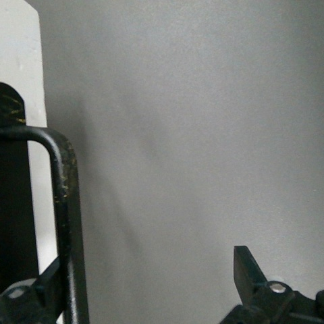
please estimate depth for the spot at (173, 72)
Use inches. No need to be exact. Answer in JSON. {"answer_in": 11}
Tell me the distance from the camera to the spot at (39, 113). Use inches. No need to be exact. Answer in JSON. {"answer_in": 6}
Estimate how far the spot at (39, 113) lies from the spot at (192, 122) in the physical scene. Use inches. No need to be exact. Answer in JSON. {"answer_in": 6}
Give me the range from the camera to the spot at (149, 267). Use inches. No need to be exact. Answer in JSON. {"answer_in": 12}
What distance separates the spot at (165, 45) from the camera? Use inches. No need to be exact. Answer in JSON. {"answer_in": 11}
